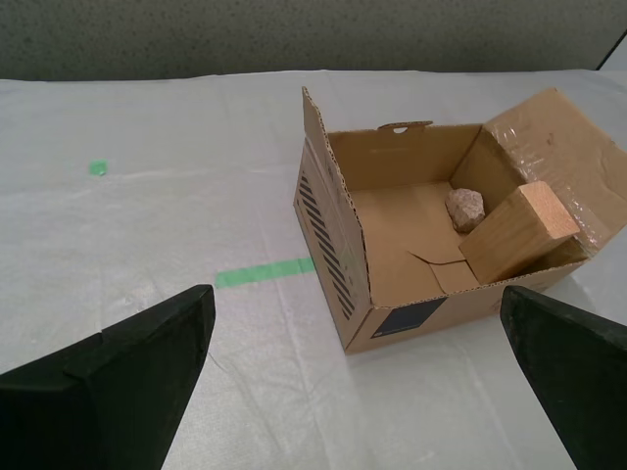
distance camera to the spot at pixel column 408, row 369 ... 347 millimeters
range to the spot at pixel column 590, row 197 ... 363 millimeters
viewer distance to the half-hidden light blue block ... Not in the image
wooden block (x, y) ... column 518, row 232
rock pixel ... column 467, row 208
